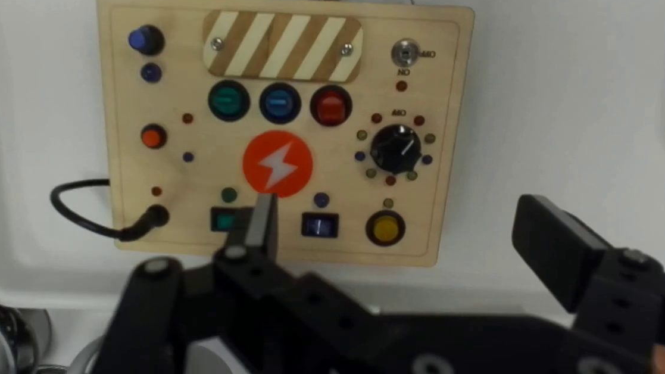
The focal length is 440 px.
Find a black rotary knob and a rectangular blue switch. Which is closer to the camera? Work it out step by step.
Black rotary knob: pixel (396, 149), depth ≈ 22.2 cm
Rectangular blue switch: pixel (320, 225), depth ≈ 24.9 cm
Comparison: 22.2 < 24.9
Closer to the camera: black rotary knob
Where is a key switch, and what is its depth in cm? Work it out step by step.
Position in the image: (406, 52)
Endpoints: (395, 64), (414, 41)
Size in the image = √((414 − 395)² + (64 − 41)²) = 30 px
Real size ≈ 1.5 cm
Depth = focal length × real size ÷ size in the image = 440 × 1.5 ÷ 30 = 22.0 cm
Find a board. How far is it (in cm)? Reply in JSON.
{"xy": [287, 124], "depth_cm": 23.8}
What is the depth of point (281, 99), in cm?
22.6
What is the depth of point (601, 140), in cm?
25.9
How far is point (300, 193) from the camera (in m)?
0.248
